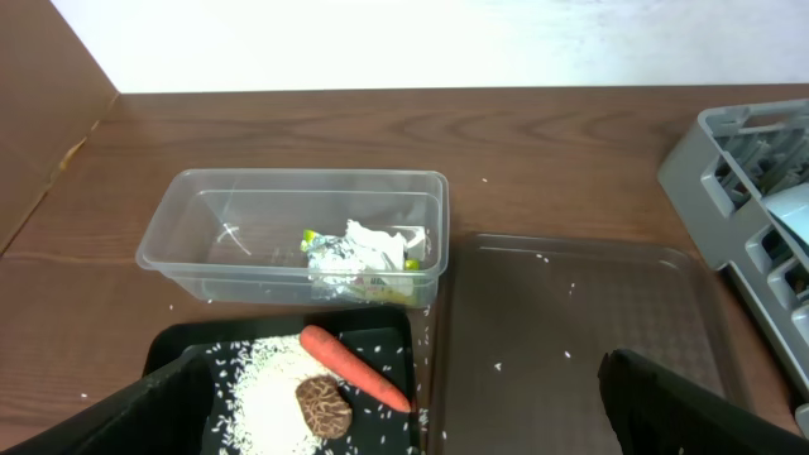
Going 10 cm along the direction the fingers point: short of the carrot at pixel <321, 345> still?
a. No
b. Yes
b.
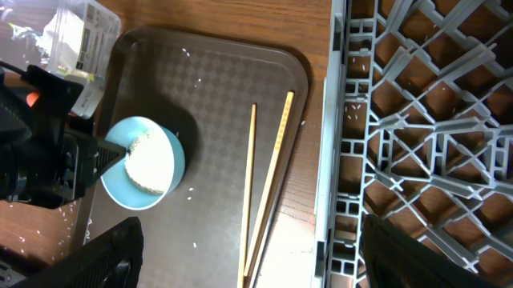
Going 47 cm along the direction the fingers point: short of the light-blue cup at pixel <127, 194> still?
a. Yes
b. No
b.
